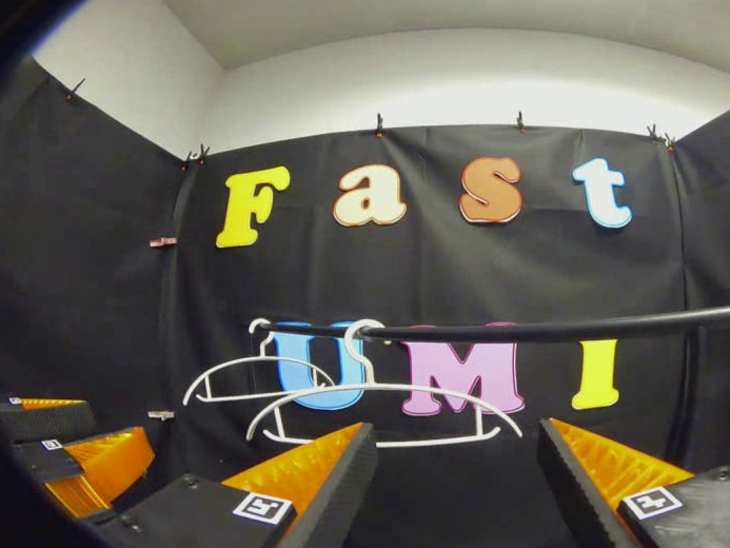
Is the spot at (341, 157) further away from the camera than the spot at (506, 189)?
Yes.
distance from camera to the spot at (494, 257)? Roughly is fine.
Roughly 95 cm.
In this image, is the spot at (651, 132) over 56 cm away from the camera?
Yes.
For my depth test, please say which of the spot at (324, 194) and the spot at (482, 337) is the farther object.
The spot at (324, 194).
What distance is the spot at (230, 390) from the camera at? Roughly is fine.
Roughly 98 cm.
